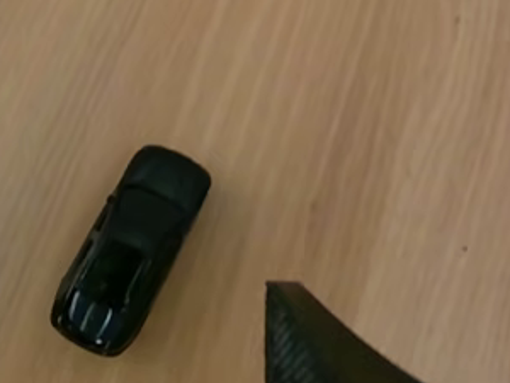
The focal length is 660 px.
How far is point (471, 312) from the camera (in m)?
0.215
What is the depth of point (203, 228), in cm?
22.2
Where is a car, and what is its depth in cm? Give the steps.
Position in the image: (114, 280)
Edges: (81, 346), (177, 153)
Span in the image = √((177 - 81)² + (346 - 153)²) = 216 px
True span ≈ 6.6 cm
Depth = focal length · true span / span in the image = 660 · 6.6 / 216 = 20.2 cm
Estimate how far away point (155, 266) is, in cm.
19.9
